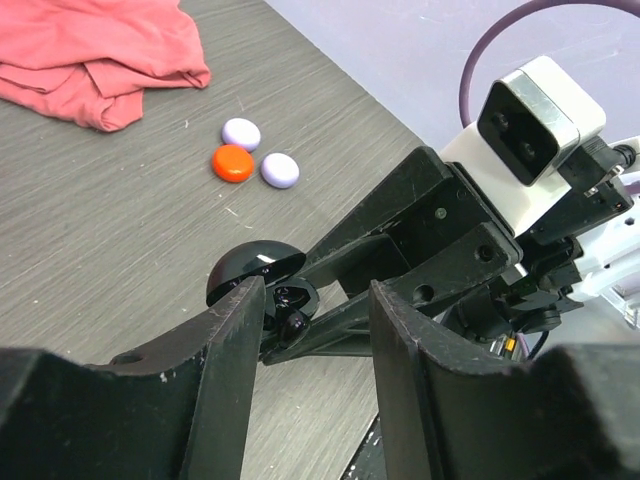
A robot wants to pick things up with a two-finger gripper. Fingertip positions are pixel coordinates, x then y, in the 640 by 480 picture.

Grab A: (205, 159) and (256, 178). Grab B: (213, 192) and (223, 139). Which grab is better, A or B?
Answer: A

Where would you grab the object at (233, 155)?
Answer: [[206, 162], [255, 172]]

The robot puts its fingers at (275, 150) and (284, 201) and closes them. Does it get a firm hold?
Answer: Yes

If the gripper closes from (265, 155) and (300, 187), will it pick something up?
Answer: Yes

